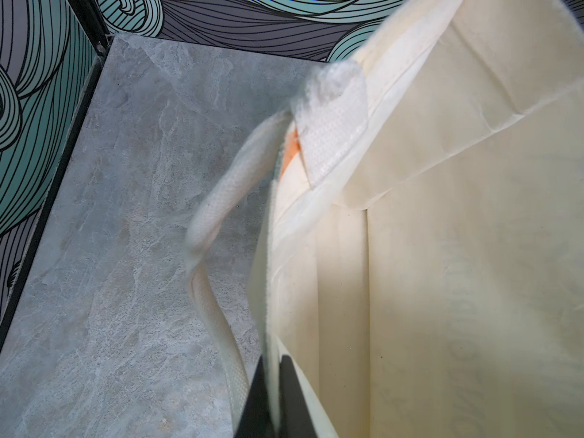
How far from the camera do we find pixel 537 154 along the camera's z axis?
0.498 feet

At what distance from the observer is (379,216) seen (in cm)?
29.1

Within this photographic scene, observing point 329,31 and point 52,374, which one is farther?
point 329,31

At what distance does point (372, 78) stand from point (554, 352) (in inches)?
7.98

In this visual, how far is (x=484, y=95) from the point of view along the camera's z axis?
136 millimetres

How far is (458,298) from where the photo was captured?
8.77 inches

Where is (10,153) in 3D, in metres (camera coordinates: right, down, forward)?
(-0.382, -0.084, 0.303)

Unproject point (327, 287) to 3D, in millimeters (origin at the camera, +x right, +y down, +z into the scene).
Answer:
(42, 78, 303)

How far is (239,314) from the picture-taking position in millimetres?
317

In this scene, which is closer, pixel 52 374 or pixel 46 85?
pixel 52 374

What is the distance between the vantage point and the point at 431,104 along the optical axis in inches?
5.99

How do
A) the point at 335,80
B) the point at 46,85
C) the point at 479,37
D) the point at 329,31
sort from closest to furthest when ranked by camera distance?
the point at 335,80, the point at 479,37, the point at 46,85, the point at 329,31

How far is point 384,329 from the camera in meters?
0.27

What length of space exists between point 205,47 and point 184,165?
24.7 cm

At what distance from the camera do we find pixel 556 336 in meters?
0.17

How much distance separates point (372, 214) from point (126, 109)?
1.359 ft

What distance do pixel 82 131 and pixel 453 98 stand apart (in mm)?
476
